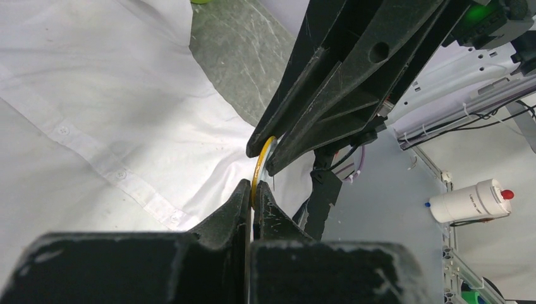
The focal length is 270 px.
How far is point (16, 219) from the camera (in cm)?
26.3
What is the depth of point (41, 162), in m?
0.291
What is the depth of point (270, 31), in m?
0.650
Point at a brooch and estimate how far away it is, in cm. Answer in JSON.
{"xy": [261, 161], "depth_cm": 14.4}
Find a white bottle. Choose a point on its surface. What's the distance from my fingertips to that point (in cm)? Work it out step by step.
Where the fingertips would meet: pixel (256, 185), depth ≈ 14.9 cm
White bottle: pixel (471, 201), depth ≈ 68.1 cm
Ahead = object depth − fingertip depth = 68.1 − 14.9 = 53.2 cm
Right of the fingertips ≈ 52.1 cm
Down from the fingertips ≈ 10.4 cm
Total distance = √(ahead² + right² + down²) = √(53.2² + 52.1² + 10.4²) = 75.2 cm
